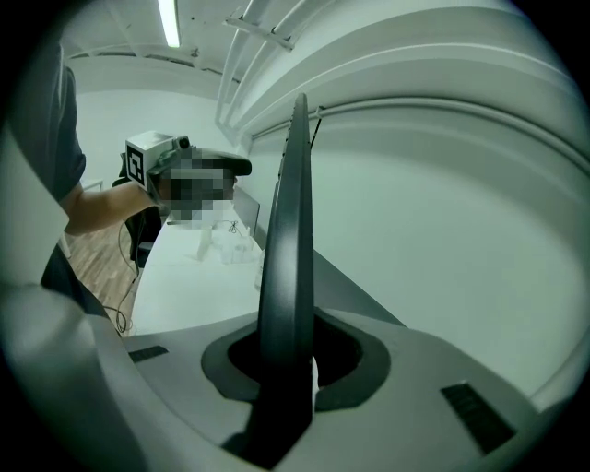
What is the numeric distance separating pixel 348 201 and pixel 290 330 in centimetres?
67.6

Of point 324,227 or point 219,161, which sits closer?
point 219,161

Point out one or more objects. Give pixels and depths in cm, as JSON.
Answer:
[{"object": "keyboard", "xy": [288, 250], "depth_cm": 8.0}]

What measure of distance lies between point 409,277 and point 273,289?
1.852ft

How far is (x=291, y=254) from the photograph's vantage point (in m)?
0.079

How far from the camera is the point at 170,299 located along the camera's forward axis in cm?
35.1

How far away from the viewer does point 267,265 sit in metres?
0.077

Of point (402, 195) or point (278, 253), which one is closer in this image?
point (278, 253)

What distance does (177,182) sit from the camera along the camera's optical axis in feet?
0.451

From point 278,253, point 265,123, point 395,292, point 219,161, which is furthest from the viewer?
point 265,123

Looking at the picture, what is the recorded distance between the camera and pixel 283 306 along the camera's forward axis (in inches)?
2.69

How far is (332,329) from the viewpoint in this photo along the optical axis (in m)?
0.069

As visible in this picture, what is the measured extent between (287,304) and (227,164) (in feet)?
0.579

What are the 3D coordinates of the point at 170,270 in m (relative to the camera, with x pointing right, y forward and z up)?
(-0.498, 0.446, -0.138)

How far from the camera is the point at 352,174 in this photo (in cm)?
63.0

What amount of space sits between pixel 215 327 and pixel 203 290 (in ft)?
1.606

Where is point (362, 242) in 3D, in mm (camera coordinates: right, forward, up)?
(305, 574, -28)

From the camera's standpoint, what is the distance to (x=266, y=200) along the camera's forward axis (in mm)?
1288
